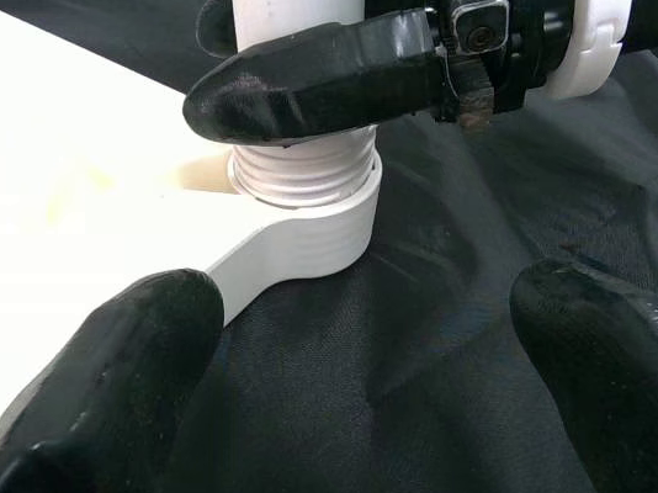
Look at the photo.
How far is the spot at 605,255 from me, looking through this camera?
Around 18.3 cm.
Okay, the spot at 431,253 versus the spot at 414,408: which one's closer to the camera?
The spot at 414,408 is the nearer one.
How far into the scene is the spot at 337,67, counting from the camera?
Roughly 10.2 cm from the viewpoint.
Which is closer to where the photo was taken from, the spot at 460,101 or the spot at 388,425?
the spot at 460,101
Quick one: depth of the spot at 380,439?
Looks like 13.3 cm.
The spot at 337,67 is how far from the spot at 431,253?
It comes to 9.6 cm.
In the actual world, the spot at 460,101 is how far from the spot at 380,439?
8.8 cm
